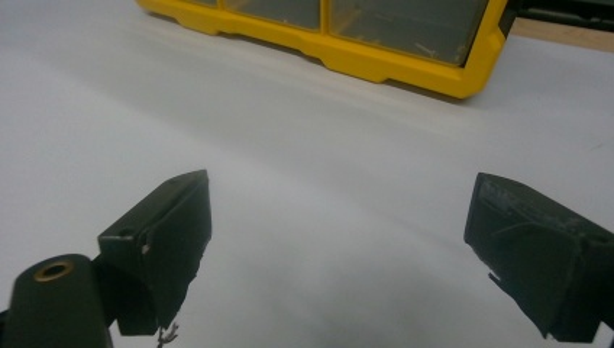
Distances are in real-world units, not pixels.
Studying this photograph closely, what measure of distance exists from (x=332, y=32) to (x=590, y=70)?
224mm

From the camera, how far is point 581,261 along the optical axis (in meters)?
0.060

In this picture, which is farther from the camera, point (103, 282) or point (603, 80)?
point (603, 80)

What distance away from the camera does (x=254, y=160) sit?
0.708 feet

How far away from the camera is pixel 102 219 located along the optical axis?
0.614 feet

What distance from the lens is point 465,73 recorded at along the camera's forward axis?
22.1cm

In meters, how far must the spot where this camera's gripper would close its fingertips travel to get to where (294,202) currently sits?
0.082

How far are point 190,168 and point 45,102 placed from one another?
16.9cm

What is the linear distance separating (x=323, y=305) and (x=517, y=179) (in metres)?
0.145

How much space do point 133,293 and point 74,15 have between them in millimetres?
470

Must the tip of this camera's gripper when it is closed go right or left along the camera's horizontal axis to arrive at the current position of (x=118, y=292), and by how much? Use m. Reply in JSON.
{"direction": "left", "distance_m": 0.048}

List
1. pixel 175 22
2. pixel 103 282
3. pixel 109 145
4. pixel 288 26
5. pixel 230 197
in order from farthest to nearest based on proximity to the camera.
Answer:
1. pixel 175 22
2. pixel 288 26
3. pixel 109 145
4. pixel 230 197
5. pixel 103 282

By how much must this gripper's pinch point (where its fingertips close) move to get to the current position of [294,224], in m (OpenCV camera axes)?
(-0.016, 0.023, 0.070)

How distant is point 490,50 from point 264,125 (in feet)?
0.533

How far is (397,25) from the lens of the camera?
0.770 feet

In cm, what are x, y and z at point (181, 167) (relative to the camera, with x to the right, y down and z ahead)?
(-8.5, -0.4, 21.4)

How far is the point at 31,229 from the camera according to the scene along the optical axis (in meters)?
0.184

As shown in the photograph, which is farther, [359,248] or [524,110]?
[524,110]

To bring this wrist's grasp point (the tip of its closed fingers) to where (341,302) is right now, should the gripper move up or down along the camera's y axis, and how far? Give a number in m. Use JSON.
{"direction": "down", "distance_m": 0.056}

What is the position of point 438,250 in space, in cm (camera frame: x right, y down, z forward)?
(7.0, 4.1, 16.8)

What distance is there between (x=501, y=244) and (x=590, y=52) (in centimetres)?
32.2

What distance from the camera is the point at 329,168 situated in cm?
20.9

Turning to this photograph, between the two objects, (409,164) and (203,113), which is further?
(203,113)

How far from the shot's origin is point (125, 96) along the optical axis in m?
0.272

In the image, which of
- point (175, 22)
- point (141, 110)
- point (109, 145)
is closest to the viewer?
point (109, 145)

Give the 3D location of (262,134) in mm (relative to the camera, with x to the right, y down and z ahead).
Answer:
(-32, -29, 233)

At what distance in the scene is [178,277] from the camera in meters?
0.075
